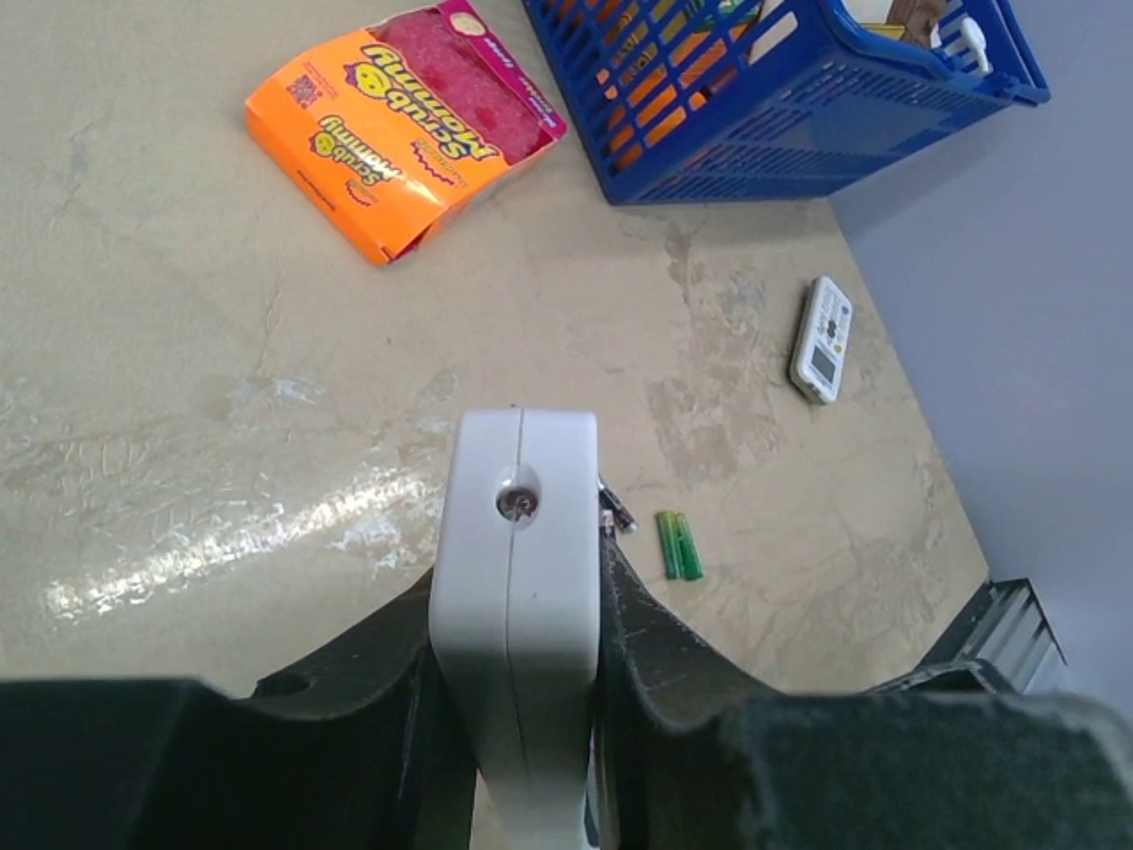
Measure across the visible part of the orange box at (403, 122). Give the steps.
True size ≈ 10.5 cm
Edges: (337, 39), (467, 202)
Apparent size = sqrt((467 - 337)^2 + (202 - 39)^2) = 208 px
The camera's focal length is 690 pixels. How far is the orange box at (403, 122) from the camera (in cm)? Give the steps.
Distance = focal length * true size / apparent size = 690 * 10.5 / 208 = 34.8 cm
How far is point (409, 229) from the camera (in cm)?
35.7
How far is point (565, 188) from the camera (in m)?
0.488
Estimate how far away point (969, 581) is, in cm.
67.9
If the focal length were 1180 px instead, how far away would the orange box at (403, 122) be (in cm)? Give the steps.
Distance = focal length * true size / apparent size = 1180 * 10.5 / 208 = 59.6 cm
